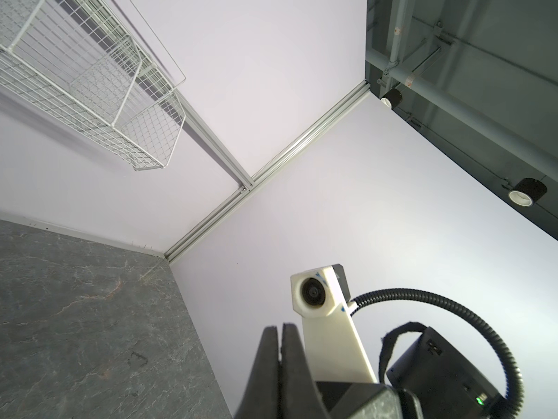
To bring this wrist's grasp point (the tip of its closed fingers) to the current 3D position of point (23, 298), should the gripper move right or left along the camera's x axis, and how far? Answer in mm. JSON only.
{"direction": "left", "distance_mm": 418}

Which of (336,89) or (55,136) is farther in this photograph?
(336,89)

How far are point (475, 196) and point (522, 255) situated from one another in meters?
0.174

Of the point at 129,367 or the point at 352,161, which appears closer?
the point at 129,367

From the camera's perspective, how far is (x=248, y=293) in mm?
761

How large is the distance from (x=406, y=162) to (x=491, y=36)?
8.319 feet

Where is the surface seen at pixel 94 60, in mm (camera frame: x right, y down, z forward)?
(-309, -233, 384)

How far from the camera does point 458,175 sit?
0.719 meters

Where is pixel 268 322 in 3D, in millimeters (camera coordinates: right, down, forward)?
(-34, 322, 720)

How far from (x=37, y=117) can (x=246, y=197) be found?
569mm

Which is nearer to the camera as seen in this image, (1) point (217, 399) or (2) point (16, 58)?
(2) point (16, 58)

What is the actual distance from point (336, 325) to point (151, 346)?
0.535 meters

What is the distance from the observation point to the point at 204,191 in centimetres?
77.3

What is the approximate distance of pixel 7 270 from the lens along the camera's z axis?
0.385 m

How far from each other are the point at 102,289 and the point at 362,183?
764 millimetres

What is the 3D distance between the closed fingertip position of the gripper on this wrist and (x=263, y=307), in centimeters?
68.5

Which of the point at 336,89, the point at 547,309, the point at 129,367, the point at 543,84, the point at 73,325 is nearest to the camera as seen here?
the point at 73,325

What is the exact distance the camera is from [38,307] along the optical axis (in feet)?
1.280

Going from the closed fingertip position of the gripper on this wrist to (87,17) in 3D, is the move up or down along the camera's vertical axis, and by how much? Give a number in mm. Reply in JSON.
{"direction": "up", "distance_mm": 322}

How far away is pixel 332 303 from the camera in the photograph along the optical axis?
0.174m

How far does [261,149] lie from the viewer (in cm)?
77.9

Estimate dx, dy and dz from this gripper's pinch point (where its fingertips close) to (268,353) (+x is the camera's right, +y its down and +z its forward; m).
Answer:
(-0.001, -0.006, -0.018)

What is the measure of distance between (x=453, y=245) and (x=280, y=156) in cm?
58.7

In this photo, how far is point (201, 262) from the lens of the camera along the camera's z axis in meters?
0.838

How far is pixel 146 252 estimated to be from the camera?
761 millimetres

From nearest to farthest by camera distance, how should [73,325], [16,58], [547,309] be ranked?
1. [16,58]
2. [73,325]
3. [547,309]

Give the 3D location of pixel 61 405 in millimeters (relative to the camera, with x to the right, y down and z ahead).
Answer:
(-316, 265, 340)
